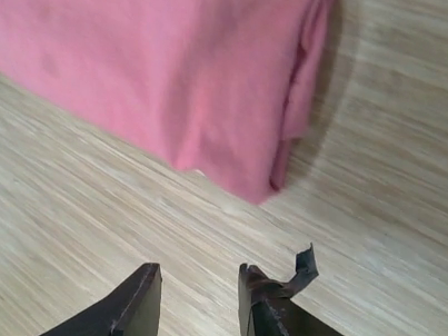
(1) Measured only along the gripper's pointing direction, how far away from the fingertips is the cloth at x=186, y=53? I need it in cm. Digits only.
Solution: 5
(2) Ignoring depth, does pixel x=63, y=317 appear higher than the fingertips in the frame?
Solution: no
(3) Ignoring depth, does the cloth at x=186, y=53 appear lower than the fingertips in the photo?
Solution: no
